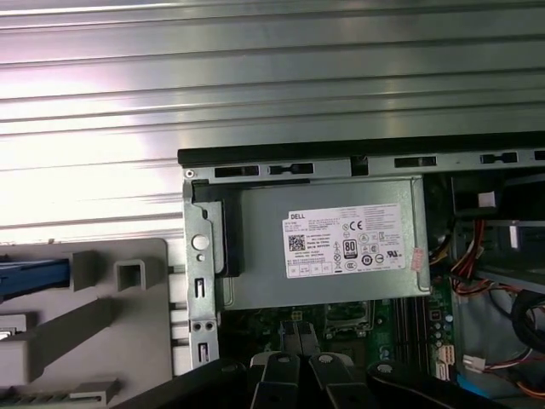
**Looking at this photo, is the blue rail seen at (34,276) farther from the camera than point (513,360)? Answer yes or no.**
no

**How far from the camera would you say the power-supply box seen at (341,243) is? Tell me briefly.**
21.7 centimeters, roughly.

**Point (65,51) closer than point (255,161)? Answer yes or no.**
no

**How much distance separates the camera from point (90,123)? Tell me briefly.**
It's roughly 37.4 centimeters from the lens.

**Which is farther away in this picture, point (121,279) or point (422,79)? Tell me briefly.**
Point (422,79), I'd say.

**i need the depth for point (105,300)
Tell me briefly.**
35.7 centimeters.

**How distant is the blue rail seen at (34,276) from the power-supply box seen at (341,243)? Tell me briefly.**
My estimate is 25.4 centimeters.

